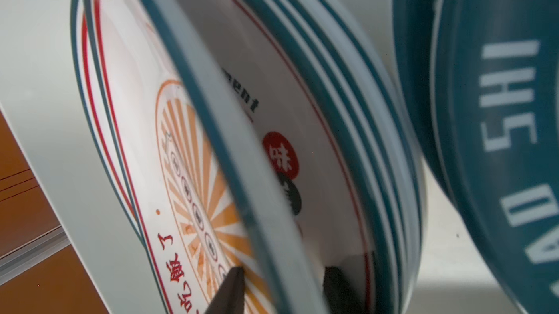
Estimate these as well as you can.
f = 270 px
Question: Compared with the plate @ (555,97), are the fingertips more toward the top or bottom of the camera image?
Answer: bottom

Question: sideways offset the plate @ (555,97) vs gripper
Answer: 6.3 centimetres to the right

